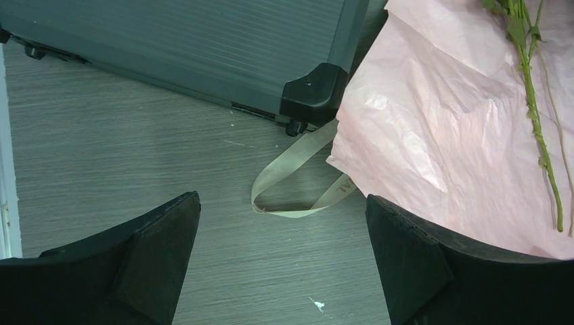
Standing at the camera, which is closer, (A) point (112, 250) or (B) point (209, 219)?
(A) point (112, 250)

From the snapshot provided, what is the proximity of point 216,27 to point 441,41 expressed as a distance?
0.884 ft

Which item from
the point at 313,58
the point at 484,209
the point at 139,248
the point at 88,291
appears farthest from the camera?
the point at 484,209

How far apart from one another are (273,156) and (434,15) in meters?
0.257

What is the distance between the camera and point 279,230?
335 millimetres

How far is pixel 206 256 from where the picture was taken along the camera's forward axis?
330 millimetres

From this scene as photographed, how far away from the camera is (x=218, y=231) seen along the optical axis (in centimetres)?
33.1

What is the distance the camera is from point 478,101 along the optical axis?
32.4cm

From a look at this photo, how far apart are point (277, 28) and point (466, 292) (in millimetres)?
228

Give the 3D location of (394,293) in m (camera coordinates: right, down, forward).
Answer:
(0.041, 0.049, 0.110)

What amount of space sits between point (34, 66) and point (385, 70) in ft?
1.245

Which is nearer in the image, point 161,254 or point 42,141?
point 161,254

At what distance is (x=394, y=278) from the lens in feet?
0.364

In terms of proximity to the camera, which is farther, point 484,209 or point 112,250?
point 484,209

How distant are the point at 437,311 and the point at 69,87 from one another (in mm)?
398

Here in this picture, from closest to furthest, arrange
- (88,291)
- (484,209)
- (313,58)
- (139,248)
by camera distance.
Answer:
1. (88,291)
2. (139,248)
3. (313,58)
4. (484,209)

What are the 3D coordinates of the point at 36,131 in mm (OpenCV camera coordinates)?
(-280, -35, 323)

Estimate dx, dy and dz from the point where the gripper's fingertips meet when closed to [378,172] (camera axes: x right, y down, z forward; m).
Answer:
(0.081, -0.010, 0.101)

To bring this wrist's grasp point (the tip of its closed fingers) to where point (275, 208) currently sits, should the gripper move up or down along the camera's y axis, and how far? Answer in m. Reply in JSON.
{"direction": "down", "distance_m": 0.033}

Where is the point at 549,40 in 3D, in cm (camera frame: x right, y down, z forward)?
(32.0, -14.8, 35.2)

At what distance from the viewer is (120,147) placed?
0.328 m

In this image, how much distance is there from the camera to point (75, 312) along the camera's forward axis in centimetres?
6.3

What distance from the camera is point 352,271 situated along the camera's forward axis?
339 mm

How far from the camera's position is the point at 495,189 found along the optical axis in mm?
333

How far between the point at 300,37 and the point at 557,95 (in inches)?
13.29

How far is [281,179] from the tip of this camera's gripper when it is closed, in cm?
18.5

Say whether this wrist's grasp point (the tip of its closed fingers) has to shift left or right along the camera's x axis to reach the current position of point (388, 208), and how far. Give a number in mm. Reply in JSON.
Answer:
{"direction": "right", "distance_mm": 45}
